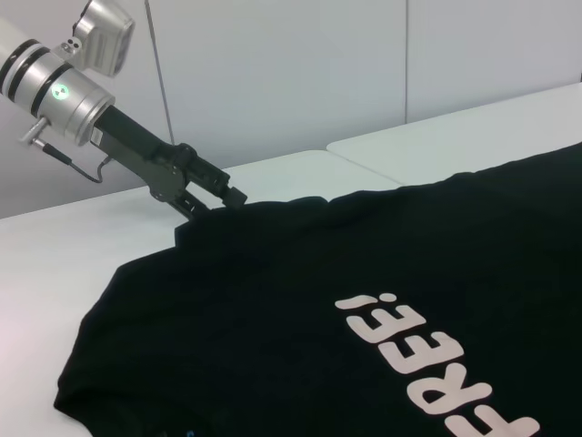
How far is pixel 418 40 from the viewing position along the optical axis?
3.025ft

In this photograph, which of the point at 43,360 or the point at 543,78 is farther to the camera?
the point at 543,78

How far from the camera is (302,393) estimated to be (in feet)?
1.149

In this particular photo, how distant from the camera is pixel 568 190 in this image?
24.36 inches

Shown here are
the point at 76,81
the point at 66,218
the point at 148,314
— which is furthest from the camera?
the point at 66,218

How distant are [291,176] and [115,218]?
9.28 inches

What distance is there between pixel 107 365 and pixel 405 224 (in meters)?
0.318

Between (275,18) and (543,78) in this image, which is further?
(543,78)

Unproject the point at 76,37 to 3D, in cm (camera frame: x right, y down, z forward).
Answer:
(-21.9, -18.1, 55.5)

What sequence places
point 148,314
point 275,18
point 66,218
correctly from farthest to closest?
point 275,18 > point 66,218 > point 148,314

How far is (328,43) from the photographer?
865 millimetres

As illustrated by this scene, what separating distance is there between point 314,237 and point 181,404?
0.244 meters

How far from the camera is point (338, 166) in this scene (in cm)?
77.2

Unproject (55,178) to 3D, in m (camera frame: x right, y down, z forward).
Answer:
(-0.342, -0.058, 0.789)

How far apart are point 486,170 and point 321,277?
0.323 meters

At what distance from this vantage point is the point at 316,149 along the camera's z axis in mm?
927

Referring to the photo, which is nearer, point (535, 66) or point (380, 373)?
point (380, 373)

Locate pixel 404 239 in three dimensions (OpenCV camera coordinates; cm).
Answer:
(10.5, 2.0, 53.7)

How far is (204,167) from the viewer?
0.575m

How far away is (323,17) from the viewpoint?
0.847 meters

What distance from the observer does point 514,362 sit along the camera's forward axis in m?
0.363

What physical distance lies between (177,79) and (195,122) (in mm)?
68

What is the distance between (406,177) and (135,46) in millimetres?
412
